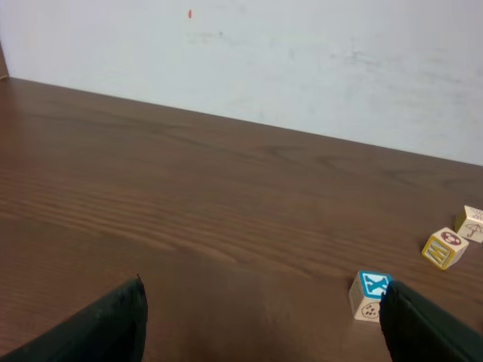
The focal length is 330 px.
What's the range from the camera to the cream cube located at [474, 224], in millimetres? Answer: 392
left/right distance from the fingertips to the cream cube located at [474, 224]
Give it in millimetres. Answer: right: 254
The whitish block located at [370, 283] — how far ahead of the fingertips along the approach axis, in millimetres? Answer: 144
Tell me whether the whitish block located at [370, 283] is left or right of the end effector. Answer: right
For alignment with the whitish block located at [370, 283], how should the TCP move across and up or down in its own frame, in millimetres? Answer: right: 92 / down: 130
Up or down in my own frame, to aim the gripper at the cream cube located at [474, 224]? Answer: down
